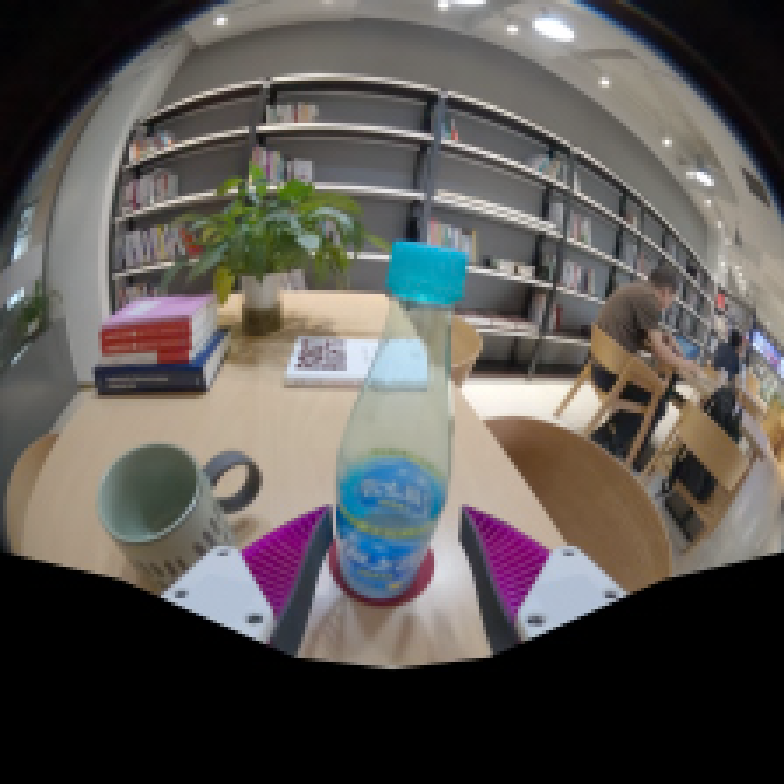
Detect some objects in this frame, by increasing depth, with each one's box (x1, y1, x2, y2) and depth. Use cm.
1. plastic bottle: [336, 242, 469, 602]; 12.9 cm
2. red coaster: [329, 542, 434, 606]; 21.9 cm
3. blue book: [94, 329, 231, 396]; 38.1 cm
4. wooden chair: [486, 416, 672, 592]; 39.1 cm
5. green potted plant: [175, 164, 388, 336]; 43.2 cm
6. white book: [284, 336, 378, 388]; 49.8 cm
7. wooden chair: [452, 315, 483, 388]; 83.2 cm
8. wooden chair: [553, 326, 672, 466]; 113.0 cm
9. white book: [294, 158, 312, 182]; 142.9 cm

